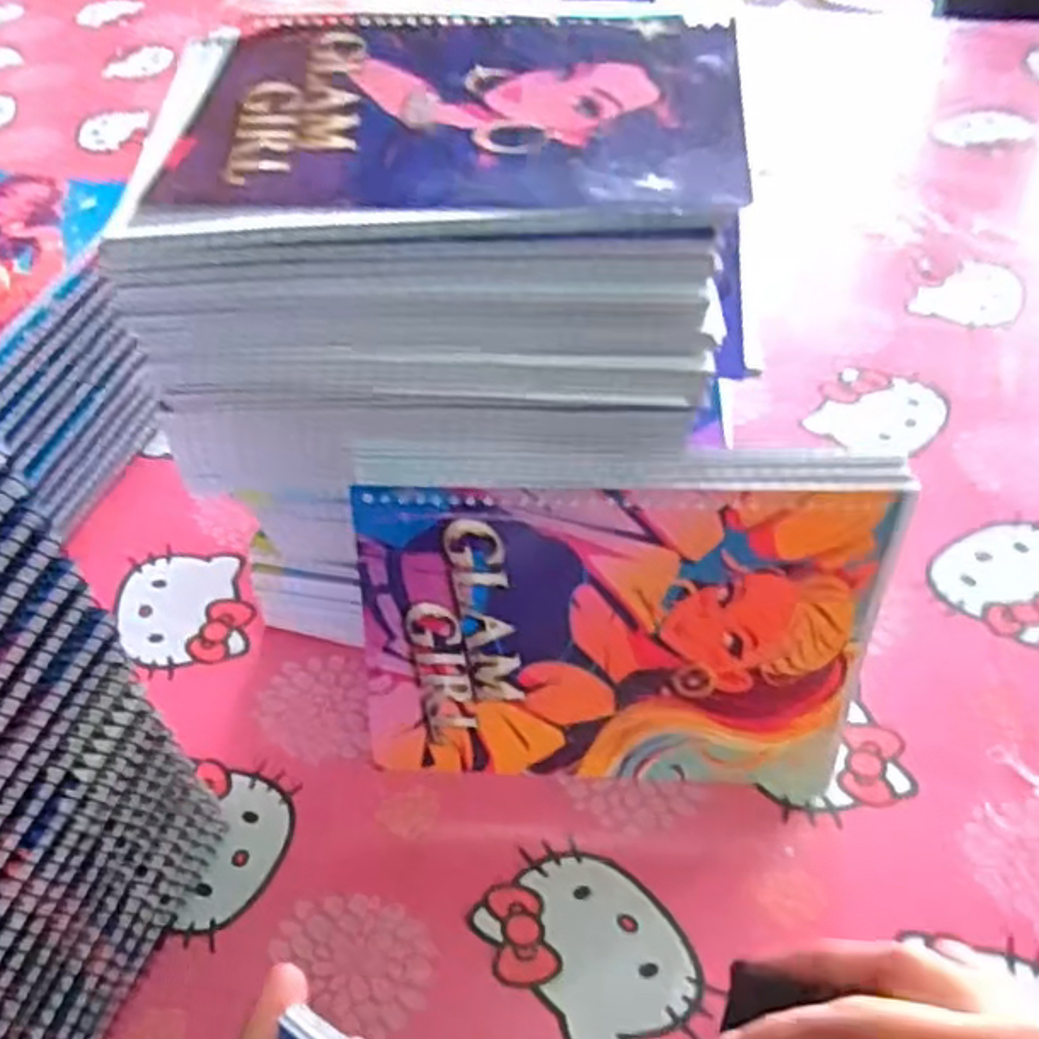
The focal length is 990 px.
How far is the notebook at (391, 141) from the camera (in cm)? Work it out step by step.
Endpoints: (131, 181), (748, 161)
Real span ≈ 22.1 cm
Span in the image = √((748 - 131)² + (181 - 161)²) = 617 px
Distance from the camera = focal length · real span / span in the image = 990 · 22.1 / 617 = 35.5 cm
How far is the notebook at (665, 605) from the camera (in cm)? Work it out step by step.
Endpoints: (350, 519), (902, 538)
Real span ≈ 22.5 cm
Span in the image = √((902 - 350)² + (538 - 519)²) = 552 px
Distance from the camera = focal length · real span / span in the image = 990 · 22.5 / 552 = 40.4 cm
